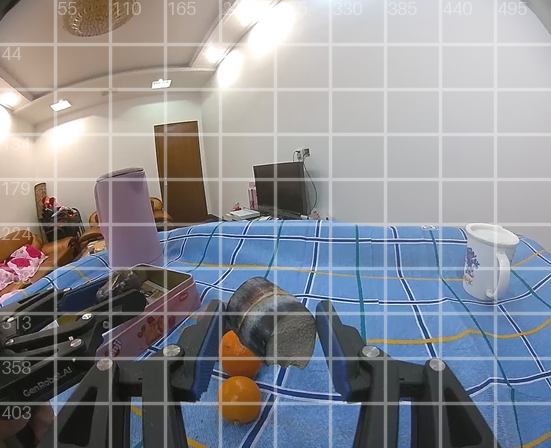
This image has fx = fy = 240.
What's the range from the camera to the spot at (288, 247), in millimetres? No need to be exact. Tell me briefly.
Depth: 455 mm.
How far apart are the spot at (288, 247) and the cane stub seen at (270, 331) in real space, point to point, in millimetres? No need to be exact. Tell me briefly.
358 mm or so.
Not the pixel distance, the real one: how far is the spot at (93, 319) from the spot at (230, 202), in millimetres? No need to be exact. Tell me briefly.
About 3578 mm apart.
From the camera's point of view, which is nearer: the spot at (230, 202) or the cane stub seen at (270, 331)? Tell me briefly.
That would be the cane stub seen at (270, 331).
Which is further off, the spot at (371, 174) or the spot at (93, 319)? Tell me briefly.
I think the spot at (371, 174).
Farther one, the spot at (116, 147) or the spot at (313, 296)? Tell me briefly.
The spot at (116, 147), by depth.
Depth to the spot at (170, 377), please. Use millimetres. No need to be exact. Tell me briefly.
About 59 mm from the camera.
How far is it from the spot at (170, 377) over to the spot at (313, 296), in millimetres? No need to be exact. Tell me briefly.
It comes to 278 mm.
